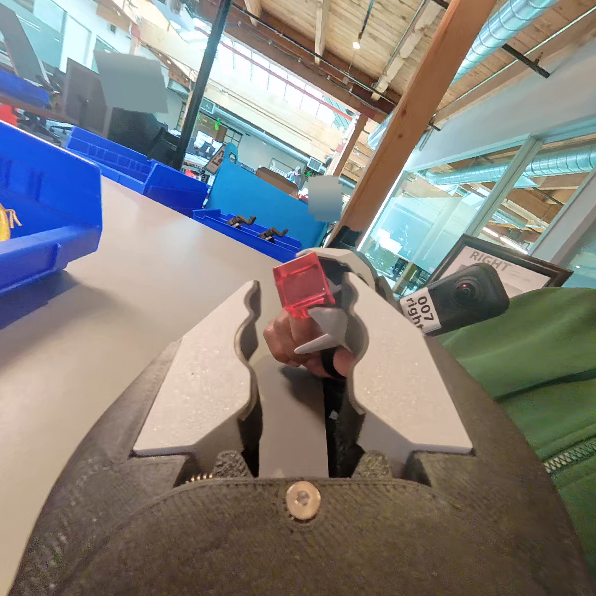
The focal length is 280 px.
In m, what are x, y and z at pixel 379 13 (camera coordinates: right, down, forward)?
(1.064, -3.675, 3.827)

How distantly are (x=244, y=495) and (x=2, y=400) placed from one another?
0.182m

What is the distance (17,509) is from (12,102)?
2.453m

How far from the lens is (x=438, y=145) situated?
4.740 meters

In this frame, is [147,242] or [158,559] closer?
[158,559]

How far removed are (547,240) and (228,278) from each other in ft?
7.605

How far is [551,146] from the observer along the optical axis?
2.924 meters

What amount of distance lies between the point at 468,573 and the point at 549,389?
0.266m

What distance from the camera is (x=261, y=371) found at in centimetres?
27.6

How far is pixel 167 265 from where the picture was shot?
39.3 centimetres

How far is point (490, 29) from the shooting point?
2.142 m

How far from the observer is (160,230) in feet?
1.657

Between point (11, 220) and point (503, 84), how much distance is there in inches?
189.78

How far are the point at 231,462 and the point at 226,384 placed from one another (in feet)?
0.072

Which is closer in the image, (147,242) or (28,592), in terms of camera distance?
(28,592)

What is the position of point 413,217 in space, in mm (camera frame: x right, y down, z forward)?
(1879, -1299, 4673)

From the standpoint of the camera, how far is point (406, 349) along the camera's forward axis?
0.087 metres

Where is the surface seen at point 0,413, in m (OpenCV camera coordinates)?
(-0.152, 0.060, 0.146)

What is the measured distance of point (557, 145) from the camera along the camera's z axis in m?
2.869

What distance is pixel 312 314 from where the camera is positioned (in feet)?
0.465
